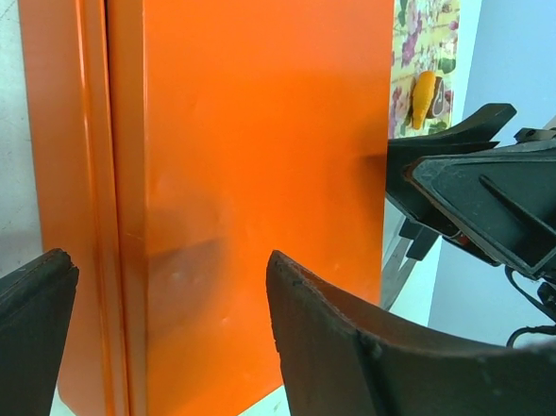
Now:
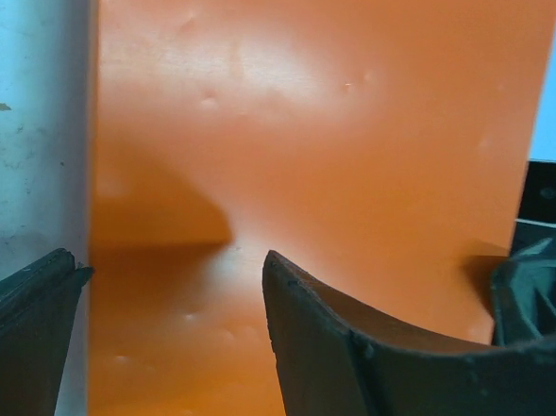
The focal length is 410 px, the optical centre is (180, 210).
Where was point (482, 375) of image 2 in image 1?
on the gripper
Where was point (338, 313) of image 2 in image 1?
on the gripper
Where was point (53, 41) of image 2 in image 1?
out of view
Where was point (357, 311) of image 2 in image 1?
on the gripper
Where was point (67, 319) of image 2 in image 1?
on the gripper
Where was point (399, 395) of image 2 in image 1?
on the gripper
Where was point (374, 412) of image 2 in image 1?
on the gripper
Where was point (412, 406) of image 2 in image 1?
on the gripper
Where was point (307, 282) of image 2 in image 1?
on the gripper
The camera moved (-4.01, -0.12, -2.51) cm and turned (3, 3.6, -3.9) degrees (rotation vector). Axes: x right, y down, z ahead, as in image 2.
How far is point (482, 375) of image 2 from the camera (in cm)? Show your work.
Match in image 1: it moves with the camera, so can't triangulate
Estimated depth ~ 4.2 cm
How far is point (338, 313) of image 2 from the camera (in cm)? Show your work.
Match in image 1: it moves with the camera, so can't triangulate
Estimated depth ~ 8.6 cm
